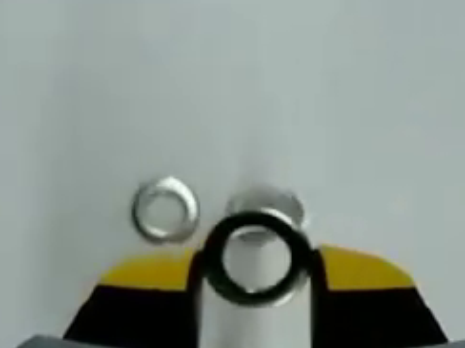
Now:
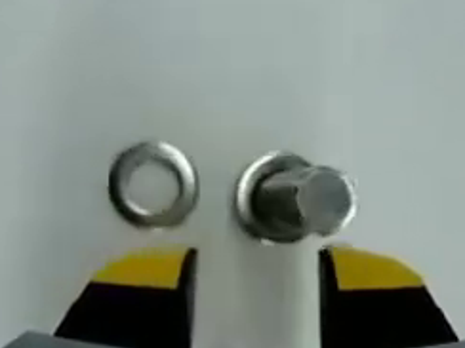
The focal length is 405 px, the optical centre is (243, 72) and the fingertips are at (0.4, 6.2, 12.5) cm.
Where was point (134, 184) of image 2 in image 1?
[151, 213]
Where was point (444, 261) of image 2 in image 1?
[433, 260]
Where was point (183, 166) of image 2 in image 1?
[188, 197]
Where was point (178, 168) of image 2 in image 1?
[184, 199]
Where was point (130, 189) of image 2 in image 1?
[148, 216]
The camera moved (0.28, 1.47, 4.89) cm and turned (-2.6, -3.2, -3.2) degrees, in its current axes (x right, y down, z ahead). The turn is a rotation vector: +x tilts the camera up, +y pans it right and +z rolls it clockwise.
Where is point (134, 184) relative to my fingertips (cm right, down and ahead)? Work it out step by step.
Same point in image 1: (151, 213)
Lens distortion: too large to triangulate
Depth by eye: about 15.5 cm
Right of the camera: about -4.4 cm
Down from the camera: about 4.5 cm
From the fingertips = (right, down, depth) - fingertips = (-4.4, 4.5, 15.5) - (0.4, 6.2, 12.5) = (-4.8, -1.7, 3.0) cm
Would the fingertips close on that exact spot? no
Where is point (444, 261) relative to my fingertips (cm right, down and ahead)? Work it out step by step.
Same point in image 1: (433, 260)
Lens distortion: too large to triangulate
Depth by eye: about 16.2 cm
Right of the camera: about 9.7 cm
Down from the camera: about 9.1 cm
From the fingertips = (right, down, depth) - fingertips = (9.7, 9.1, 16.2) - (0.4, 6.2, 12.5) = (9.3, 2.9, 3.7) cm
Would the fingertips close on that exact spot? no
